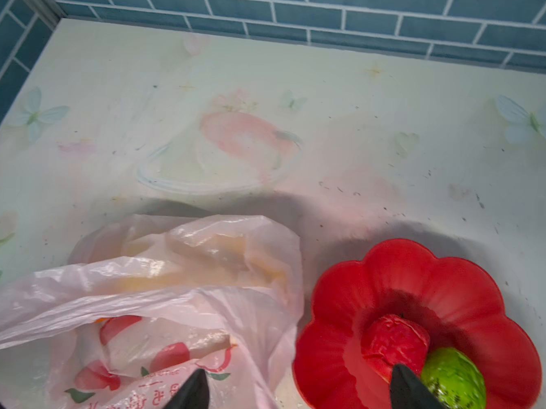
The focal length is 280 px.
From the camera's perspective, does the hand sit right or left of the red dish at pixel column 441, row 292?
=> left
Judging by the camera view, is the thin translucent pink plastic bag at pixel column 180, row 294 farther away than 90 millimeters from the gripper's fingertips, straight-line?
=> yes
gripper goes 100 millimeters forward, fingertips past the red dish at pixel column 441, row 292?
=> no
